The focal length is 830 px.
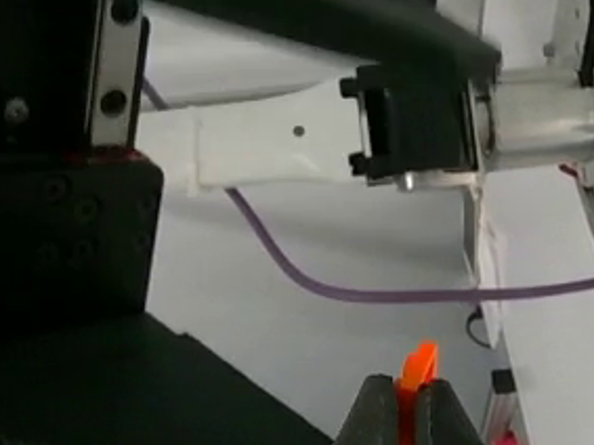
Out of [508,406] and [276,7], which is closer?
[276,7]

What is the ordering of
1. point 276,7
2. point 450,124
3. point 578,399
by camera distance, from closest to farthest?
1. point 276,7
2. point 450,124
3. point 578,399

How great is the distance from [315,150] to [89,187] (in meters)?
0.331

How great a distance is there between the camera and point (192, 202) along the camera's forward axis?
1194 millimetres

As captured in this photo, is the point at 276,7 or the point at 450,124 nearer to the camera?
the point at 276,7

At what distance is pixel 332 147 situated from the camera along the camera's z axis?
504 mm

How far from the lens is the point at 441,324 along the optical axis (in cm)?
146.8

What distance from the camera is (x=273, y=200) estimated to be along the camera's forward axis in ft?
3.913

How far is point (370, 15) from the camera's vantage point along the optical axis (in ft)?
0.381

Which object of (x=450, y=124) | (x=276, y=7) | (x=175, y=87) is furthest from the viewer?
(x=175, y=87)

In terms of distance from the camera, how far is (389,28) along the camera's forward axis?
0.116 m

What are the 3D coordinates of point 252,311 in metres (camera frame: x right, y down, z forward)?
(-0.070, 0.150, 1.403)

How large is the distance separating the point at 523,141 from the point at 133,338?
37.3 centimetres

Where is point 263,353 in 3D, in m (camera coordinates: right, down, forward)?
(-0.058, 0.237, 1.502)

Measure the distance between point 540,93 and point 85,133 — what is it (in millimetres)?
386

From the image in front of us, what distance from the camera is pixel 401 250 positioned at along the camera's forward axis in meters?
1.308

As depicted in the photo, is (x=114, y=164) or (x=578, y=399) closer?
(x=114, y=164)

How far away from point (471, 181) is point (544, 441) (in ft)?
1.291

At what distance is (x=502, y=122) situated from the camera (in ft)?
1.664

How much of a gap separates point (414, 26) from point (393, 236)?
1174mm

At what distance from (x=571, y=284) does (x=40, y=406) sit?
1.583ft

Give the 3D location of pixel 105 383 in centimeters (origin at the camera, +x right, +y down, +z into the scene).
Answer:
(-3.8, 3.2, 17.1)

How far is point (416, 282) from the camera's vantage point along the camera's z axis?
138.1 centimetres
